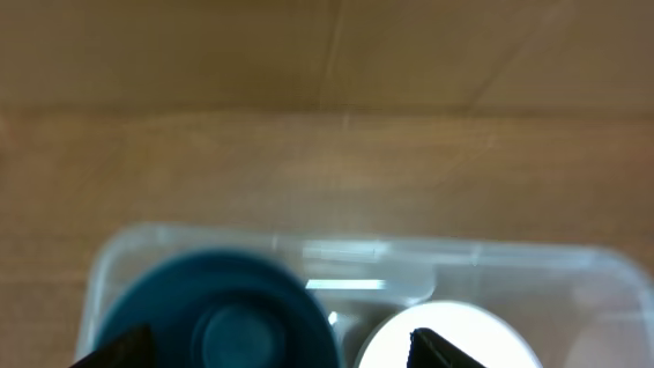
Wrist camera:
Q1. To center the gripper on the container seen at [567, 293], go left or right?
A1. right

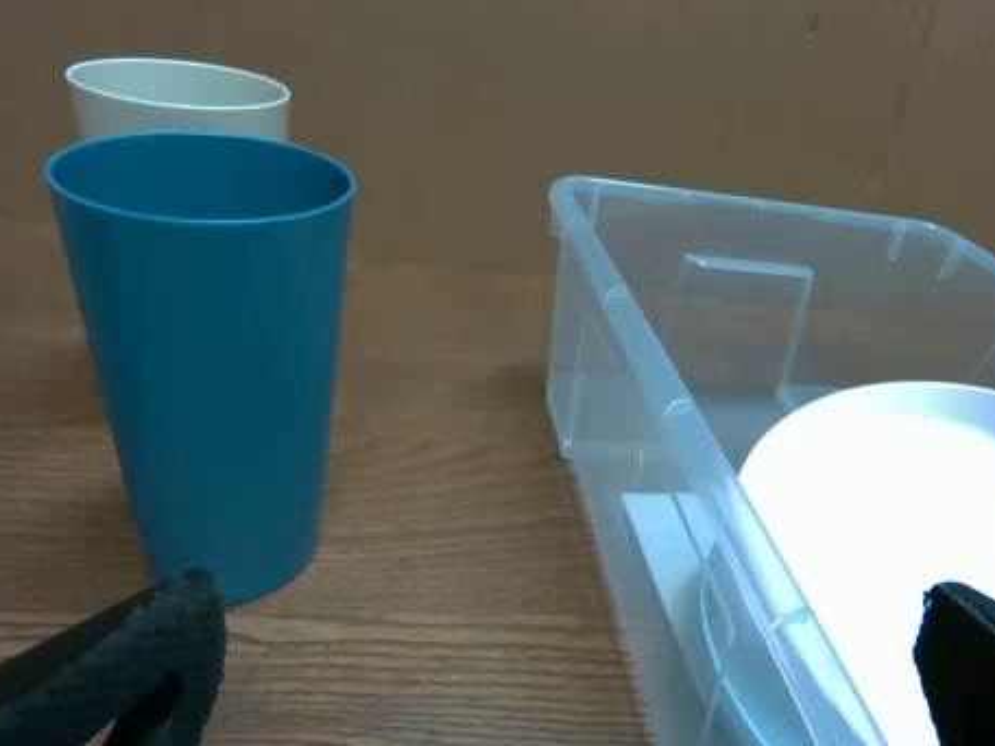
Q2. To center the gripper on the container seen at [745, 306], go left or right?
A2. right

